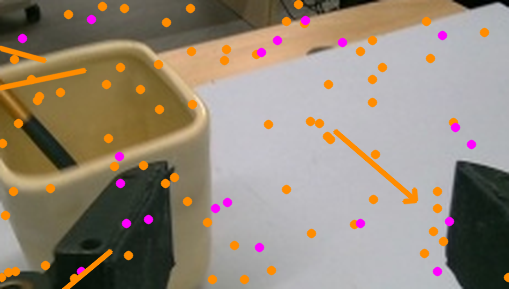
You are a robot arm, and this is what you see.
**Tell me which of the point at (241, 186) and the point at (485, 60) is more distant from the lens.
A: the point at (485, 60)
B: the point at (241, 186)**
A

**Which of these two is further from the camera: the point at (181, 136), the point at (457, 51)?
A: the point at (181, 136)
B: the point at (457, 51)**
B

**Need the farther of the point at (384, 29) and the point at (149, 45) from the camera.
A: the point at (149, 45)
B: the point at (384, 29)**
A

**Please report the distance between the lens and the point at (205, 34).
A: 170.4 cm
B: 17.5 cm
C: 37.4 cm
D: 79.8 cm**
A

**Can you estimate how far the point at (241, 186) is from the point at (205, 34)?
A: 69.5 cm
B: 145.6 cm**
B

